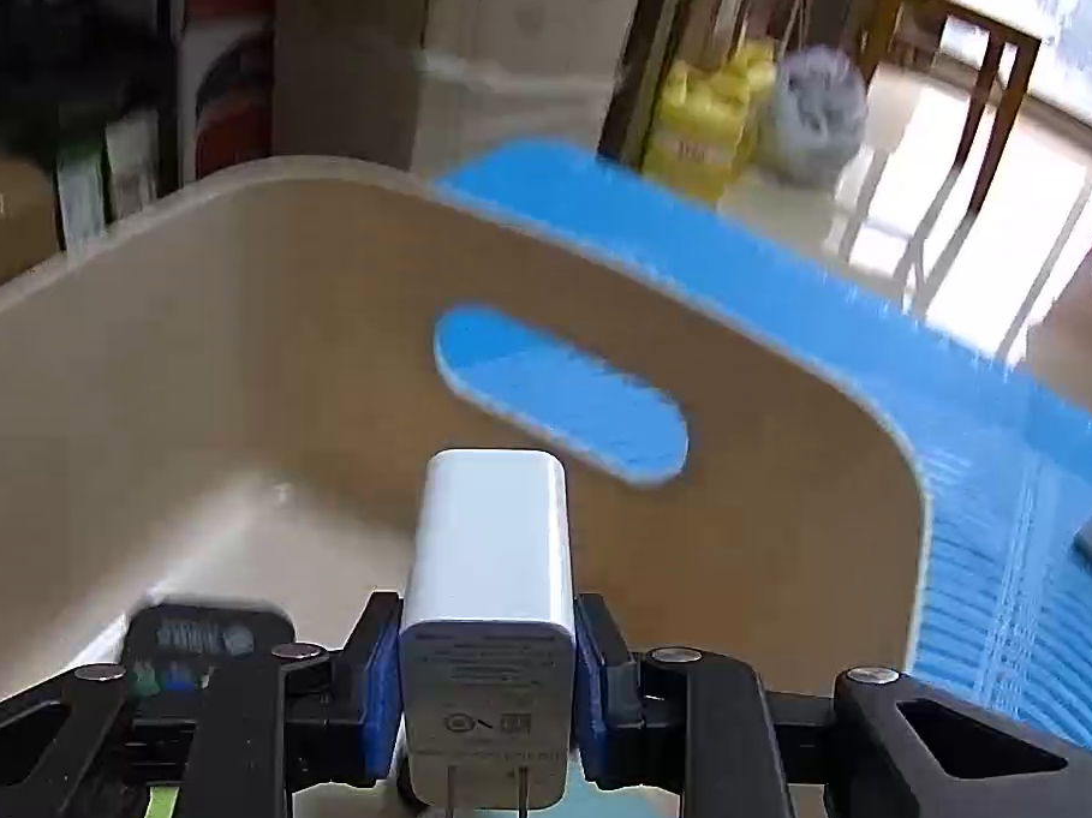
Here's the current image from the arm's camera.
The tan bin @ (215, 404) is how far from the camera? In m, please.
0.275 m
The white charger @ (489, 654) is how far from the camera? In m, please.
0.108 m
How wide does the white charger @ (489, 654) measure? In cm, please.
2.2 cm
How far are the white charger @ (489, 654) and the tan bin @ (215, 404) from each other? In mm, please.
191 mm
